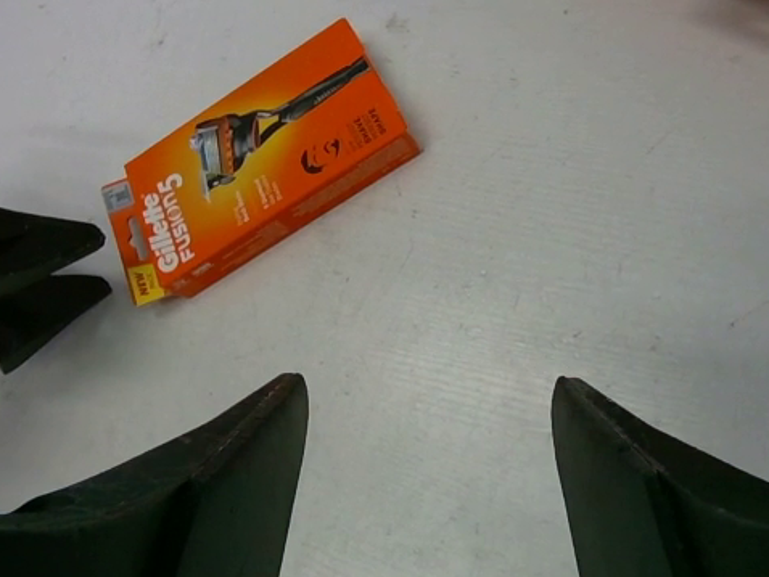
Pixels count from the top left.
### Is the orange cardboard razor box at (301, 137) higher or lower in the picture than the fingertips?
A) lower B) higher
B)

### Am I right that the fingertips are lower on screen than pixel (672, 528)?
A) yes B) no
B)

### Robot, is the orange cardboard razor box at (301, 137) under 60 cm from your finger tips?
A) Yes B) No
A)

